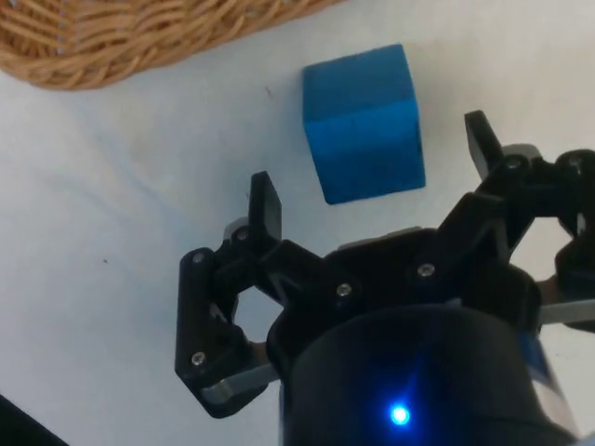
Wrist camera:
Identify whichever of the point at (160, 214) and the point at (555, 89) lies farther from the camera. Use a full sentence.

Seen from the camera, of the point at (160, 214) and the point at (555, 89) the further one is the point at (160, 214).

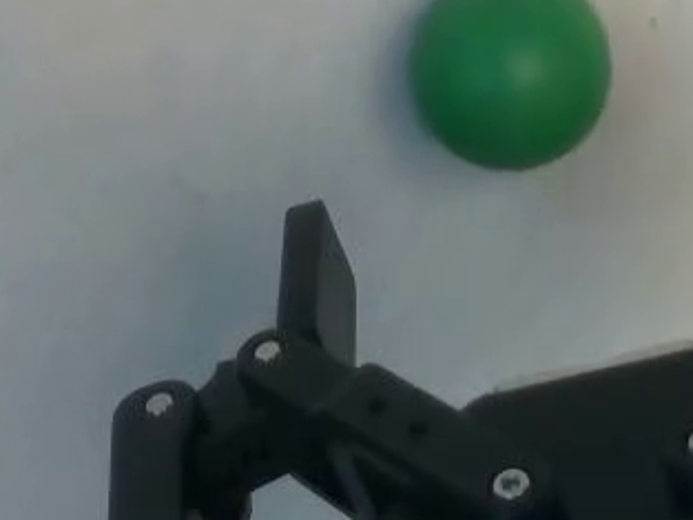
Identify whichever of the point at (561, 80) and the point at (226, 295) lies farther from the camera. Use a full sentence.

Seen from the camera, of the point at (561, 80) and the point at (226, 295) the further one is the point at (226, 295).

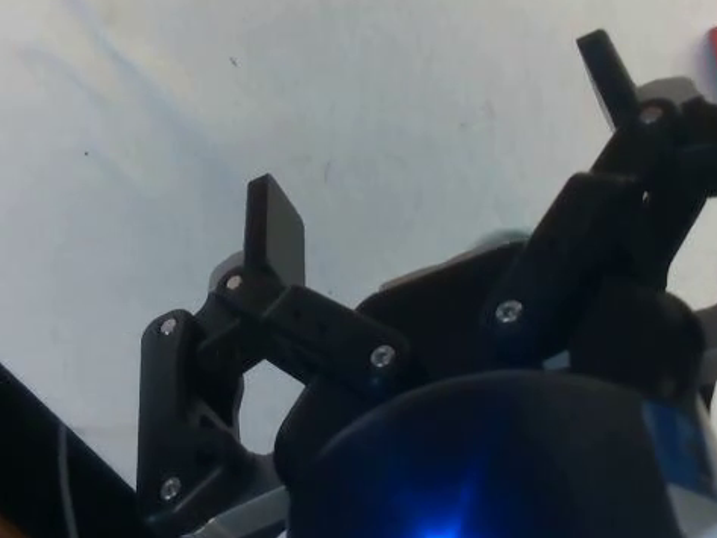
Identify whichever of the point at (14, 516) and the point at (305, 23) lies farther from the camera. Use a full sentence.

Seen from the camera, of the point at (14, 516) and the point at (305, 23) the further one is the point at (14, 516).

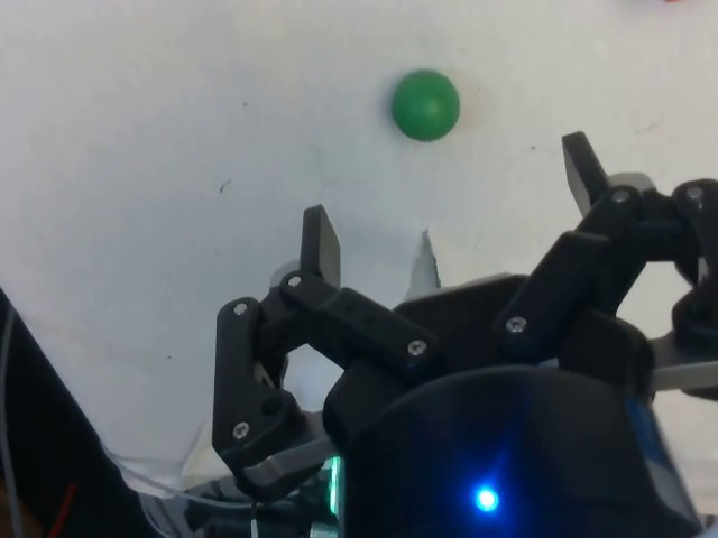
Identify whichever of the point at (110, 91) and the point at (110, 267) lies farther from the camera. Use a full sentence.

Seen from the camera, of the point at (110, 91) and the point at (110, 267) the further one is the point at (110, 267).

